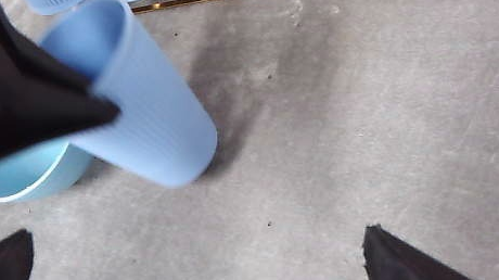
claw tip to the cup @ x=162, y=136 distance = 154mm
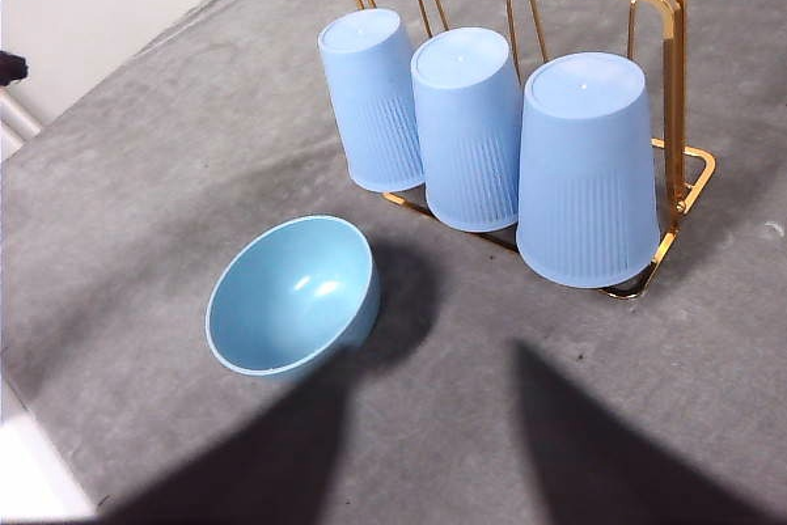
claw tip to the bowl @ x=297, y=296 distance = 328mm
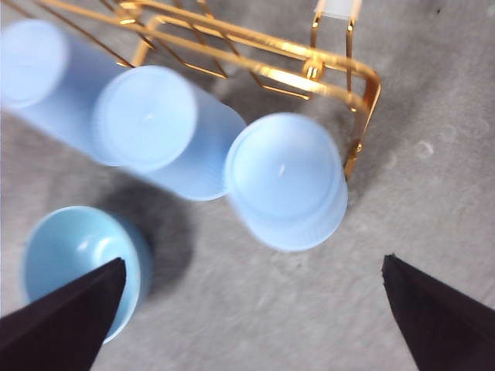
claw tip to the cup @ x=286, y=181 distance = 55mm
